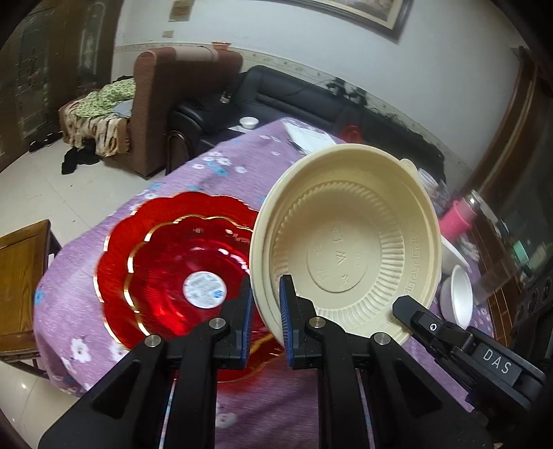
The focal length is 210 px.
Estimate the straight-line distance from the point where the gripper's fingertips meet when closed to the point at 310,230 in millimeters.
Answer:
50

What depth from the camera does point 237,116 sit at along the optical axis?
1385 millimetres

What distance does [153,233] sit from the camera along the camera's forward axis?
20.0 centimetres

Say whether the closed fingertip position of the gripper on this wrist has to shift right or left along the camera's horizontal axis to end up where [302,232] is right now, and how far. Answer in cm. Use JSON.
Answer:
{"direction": "right", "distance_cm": 2.6}

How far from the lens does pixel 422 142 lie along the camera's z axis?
4.084ft

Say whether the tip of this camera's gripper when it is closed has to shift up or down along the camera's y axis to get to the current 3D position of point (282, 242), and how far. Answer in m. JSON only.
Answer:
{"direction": "up", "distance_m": 0.024}

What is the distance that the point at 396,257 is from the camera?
149 mm

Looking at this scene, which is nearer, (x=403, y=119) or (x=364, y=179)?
(x=364, y=179)

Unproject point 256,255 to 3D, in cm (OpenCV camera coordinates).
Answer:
(-0.5, 1.5, 10.8)

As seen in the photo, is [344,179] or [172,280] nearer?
[344,179]

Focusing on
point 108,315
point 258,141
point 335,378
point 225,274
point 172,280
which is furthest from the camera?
point 258,141

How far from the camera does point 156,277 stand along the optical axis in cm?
18.8

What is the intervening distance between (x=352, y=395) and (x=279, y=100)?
1.642 meters

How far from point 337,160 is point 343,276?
0.286 ft

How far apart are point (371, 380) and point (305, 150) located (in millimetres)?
536

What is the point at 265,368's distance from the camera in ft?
0.542

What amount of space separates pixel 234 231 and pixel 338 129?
139.1 centimetres

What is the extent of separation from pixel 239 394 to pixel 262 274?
0.126 m

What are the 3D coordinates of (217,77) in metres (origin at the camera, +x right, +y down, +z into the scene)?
(-0.363, -1.122, 1.290)

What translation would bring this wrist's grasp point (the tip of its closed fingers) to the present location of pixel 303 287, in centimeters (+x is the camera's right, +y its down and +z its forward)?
(2.8, 1.0, 2.0)

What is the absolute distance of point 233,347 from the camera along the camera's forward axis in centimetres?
6.7

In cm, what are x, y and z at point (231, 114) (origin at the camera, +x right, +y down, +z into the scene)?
(-23.8, -77.6, 132.0)

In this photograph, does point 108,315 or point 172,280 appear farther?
point 172,280

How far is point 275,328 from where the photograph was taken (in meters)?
0.103

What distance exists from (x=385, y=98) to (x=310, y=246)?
1.783m

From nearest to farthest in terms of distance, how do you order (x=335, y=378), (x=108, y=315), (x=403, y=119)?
(x=335, y=378) → (x=108, y=315) → (x=403, y=119)

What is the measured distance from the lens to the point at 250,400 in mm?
137
